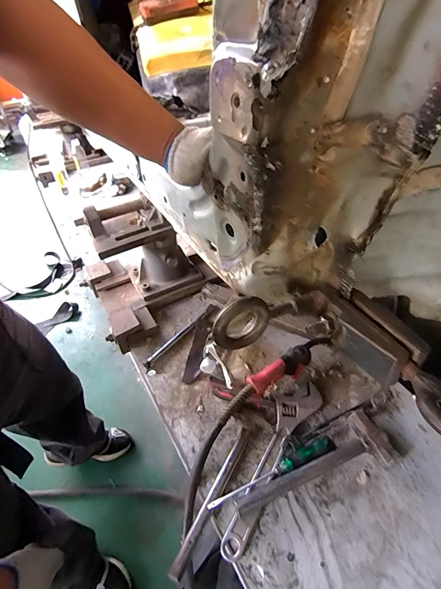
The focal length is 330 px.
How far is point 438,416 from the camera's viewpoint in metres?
0.270

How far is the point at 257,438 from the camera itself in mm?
671

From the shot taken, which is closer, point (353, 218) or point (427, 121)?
point (427, 121)

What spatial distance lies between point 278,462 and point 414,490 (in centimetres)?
24.8

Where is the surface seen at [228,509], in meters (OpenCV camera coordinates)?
(0.014, 0.380, 0.584)

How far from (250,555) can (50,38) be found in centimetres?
75.0

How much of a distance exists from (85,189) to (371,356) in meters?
1.467

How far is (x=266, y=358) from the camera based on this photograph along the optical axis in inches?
32.09

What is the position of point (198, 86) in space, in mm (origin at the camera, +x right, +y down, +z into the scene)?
(-61, -572, 905)

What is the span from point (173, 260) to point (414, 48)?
698mm

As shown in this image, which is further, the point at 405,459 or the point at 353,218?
the point at 405,459

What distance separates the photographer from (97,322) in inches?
64.34

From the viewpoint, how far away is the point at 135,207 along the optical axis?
2.742 ft

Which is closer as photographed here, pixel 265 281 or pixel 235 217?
pixel 235 217

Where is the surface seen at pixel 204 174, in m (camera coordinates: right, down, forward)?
(-0.020, -0.150, 0.410)

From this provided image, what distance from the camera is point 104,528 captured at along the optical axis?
3.286 feet

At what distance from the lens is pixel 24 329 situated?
0.634 meters

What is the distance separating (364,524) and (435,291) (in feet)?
1.373

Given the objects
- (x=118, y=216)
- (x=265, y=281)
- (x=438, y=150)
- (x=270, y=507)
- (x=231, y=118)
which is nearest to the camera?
(x=231, y=118)

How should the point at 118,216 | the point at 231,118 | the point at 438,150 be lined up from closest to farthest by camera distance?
the point at 231,118 → the point at 438,150 → the point at 118,216

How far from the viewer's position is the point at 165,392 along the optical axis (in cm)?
75.7

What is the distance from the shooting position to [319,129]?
0.280 meters

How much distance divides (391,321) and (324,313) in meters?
0.068
